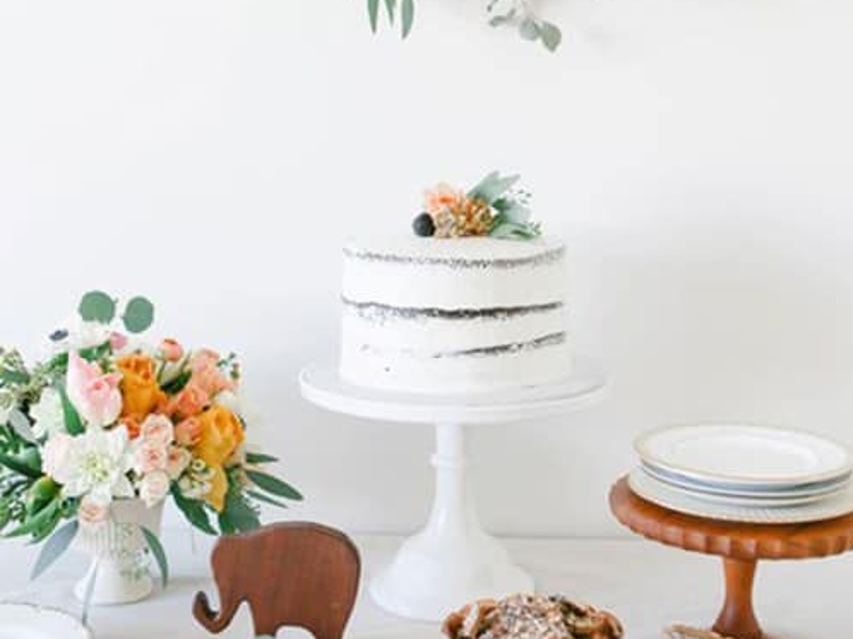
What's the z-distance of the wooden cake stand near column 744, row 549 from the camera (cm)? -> 210 cm
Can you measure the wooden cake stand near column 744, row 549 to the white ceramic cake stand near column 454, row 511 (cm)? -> 36 cm
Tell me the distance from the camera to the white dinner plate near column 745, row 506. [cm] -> 214 cm
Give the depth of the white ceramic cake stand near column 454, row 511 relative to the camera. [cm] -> 234 cm
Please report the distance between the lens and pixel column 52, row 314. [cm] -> 260 cm
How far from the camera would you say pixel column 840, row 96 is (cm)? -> 253 cm
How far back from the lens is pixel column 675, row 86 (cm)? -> 254 cm
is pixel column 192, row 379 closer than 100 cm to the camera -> nope
